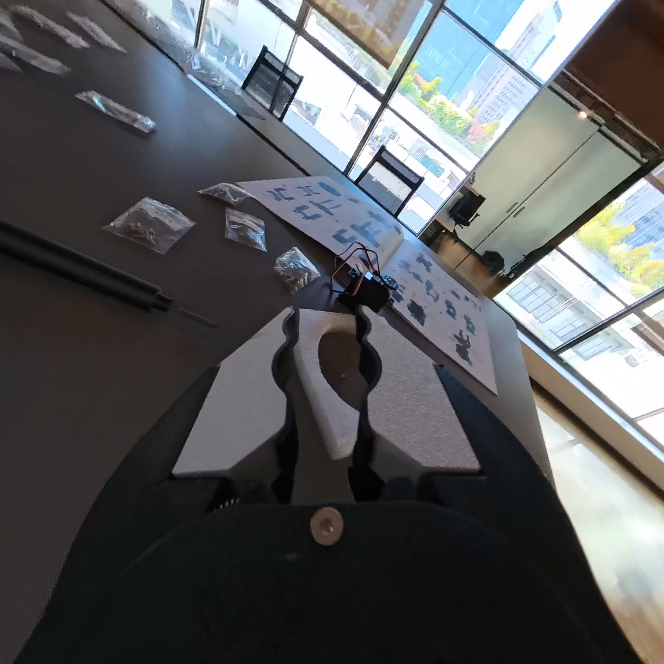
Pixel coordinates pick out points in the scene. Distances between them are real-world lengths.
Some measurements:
dist point (393, 145) to point (396, 272): 11.2 feet.
point (471, 91) z distance from camera: 8.8 feet.
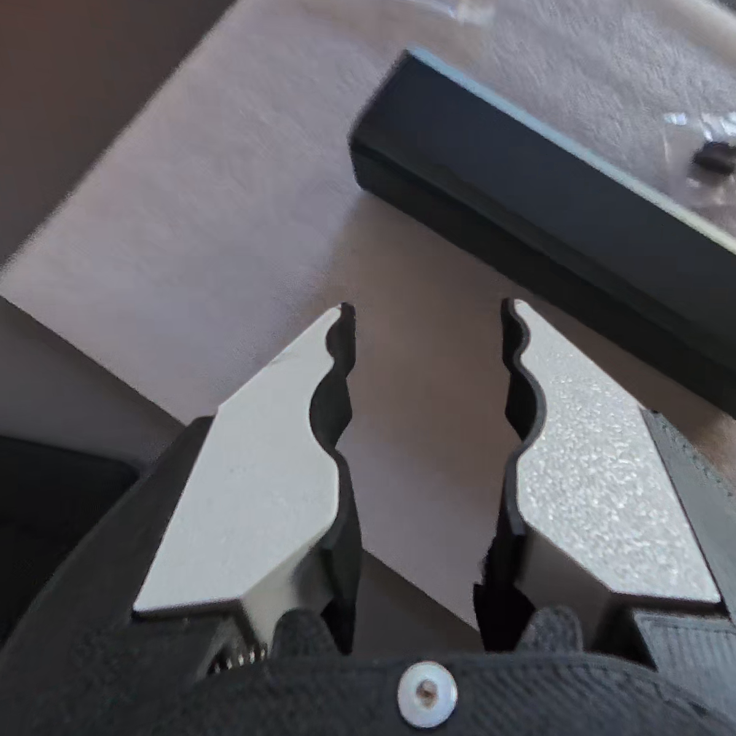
dist point (29, 220) to point (513, 42): 0.7 feet.
point (218, 244) z distance from camera: 0.7 feet.
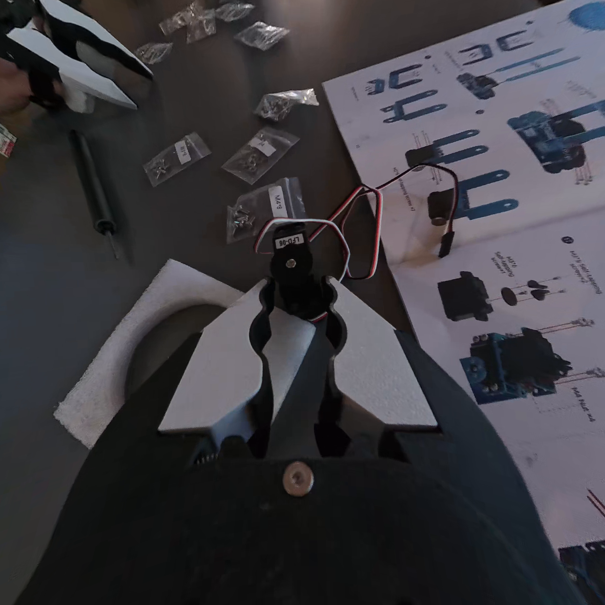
dist point (510, 29) to point (535, 151): 0.5 feet.
point (152, 165) z distance from camera: 0.8 feet.
